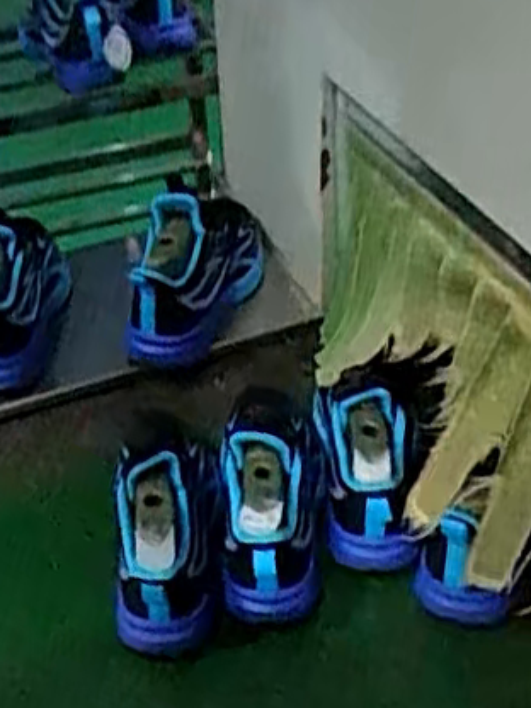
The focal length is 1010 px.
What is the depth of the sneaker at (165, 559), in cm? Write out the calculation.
Edges: (164, 436), (166, 656)
Physical span across the view ~ 17.9 cm
Span in the image = sqrt((166 - 164)**2 + (656 - 436)**2) = 220 px
Distance from the camera = focal length * physical span / span in the image = 1010 * 17.9 / 220 = 82.2 cm
